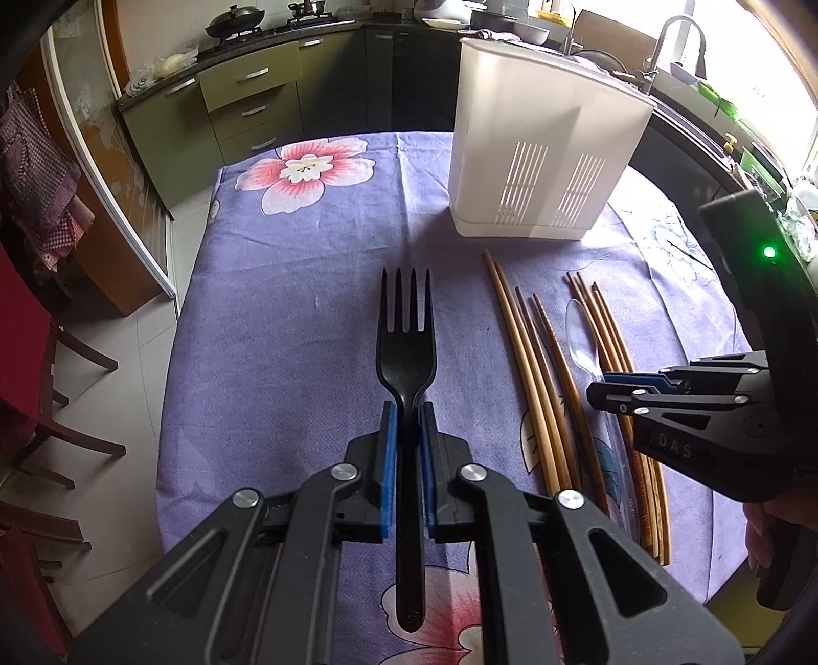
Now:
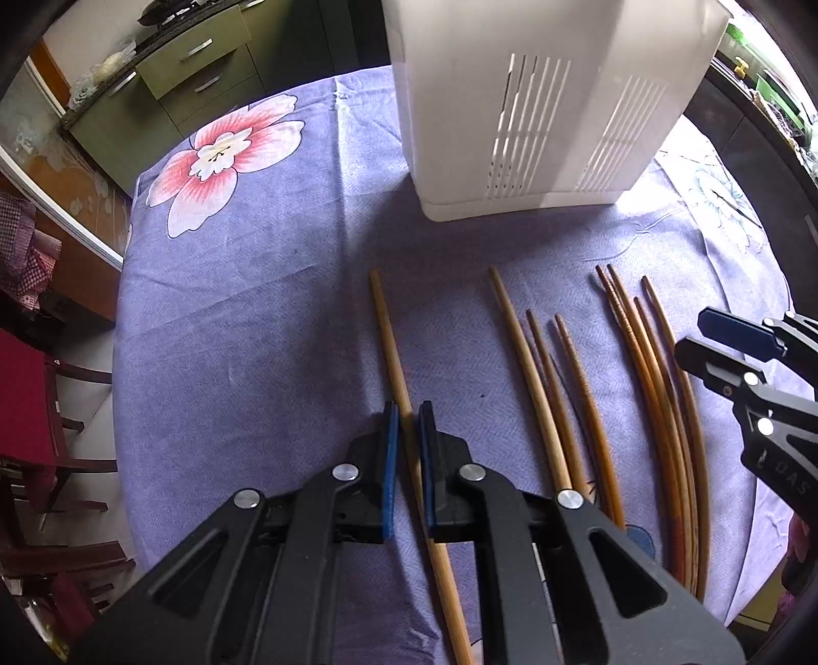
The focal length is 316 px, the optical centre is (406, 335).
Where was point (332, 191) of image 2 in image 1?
[398, 207]
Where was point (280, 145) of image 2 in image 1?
[357, 172]
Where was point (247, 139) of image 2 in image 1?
[329, 163]
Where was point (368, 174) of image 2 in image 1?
[422, 202]
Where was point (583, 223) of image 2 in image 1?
[556, 249]
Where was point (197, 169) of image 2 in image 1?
[286, 174]
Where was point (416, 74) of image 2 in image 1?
[471, 144]
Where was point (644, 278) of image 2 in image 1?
[595, 285]
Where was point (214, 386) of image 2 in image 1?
[301, 307]
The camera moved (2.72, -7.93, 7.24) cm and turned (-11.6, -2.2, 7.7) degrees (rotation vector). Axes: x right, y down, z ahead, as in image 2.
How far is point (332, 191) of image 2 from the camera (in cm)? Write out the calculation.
In image 1: (398, 207)
Lens distortion: too large to triangulate
Depth by eye ≈ 16.8 cm
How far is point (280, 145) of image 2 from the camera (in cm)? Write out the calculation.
In image 1: (357, 172)
Lens distortion: too large to triangulate
Depth by eye ≈ 19.0 cm
